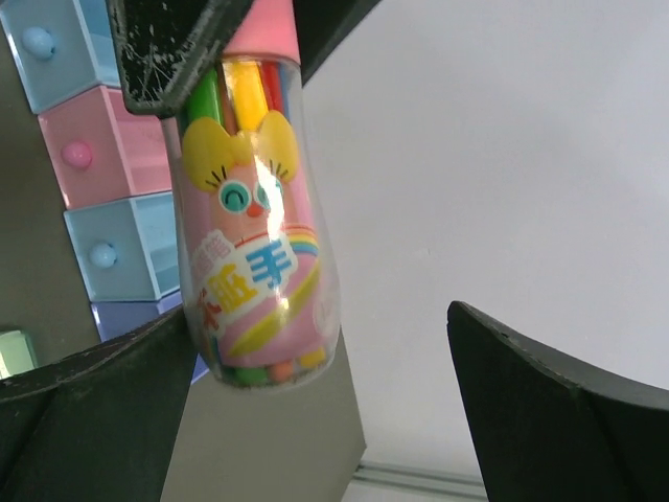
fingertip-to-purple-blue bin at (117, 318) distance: 22.9 cm
